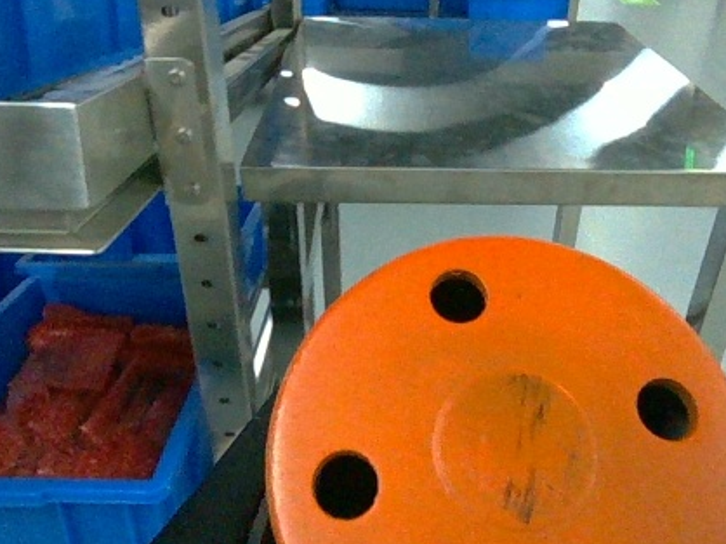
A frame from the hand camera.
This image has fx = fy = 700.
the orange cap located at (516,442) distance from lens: 2.6 in
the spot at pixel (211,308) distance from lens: 26.5 in
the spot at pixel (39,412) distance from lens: 35.6 in
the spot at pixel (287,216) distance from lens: 27.6 in
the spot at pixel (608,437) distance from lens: 2.6 in
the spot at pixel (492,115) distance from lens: 31.3 in
